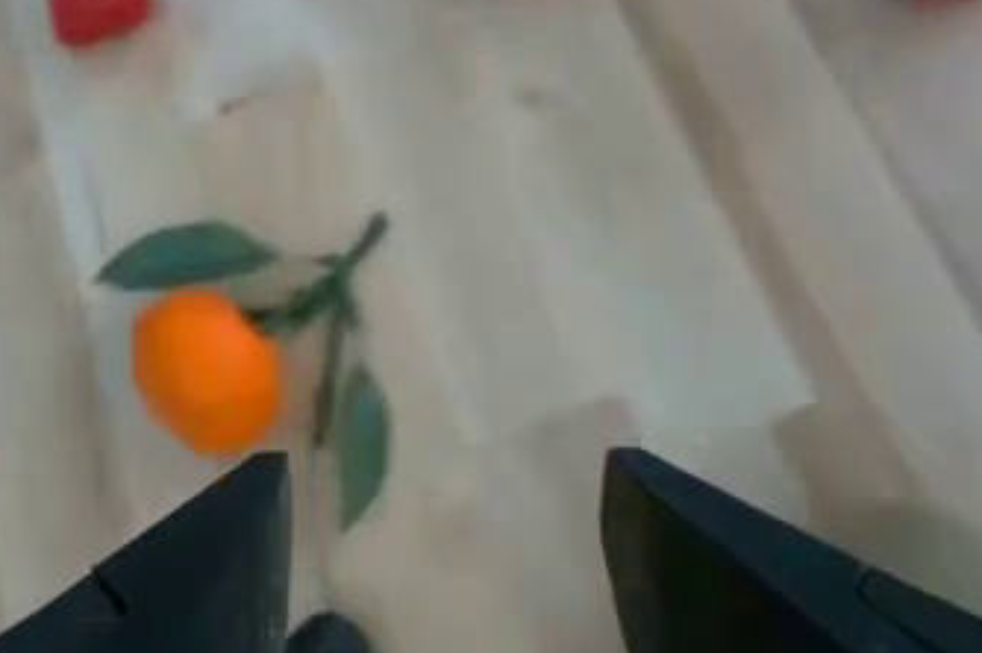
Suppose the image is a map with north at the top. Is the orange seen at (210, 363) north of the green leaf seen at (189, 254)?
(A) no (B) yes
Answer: A
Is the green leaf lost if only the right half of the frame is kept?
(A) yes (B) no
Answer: A
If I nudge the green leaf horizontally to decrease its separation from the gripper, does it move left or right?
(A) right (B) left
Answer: A
